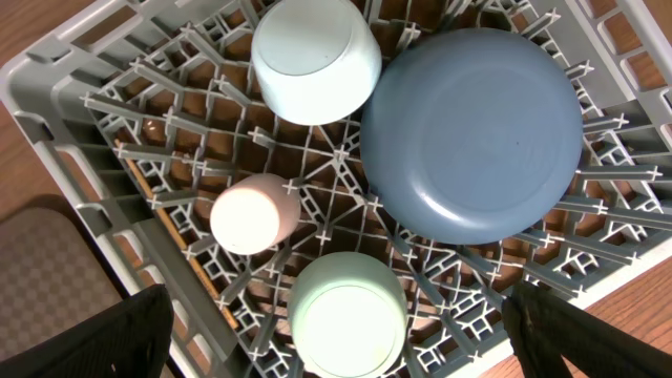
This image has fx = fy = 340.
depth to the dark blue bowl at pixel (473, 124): 27.3 cm
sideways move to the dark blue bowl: 11.1 cm right
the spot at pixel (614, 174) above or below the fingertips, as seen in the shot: above
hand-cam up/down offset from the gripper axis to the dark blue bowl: 0.4 cm up
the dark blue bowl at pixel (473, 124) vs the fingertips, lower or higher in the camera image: higher
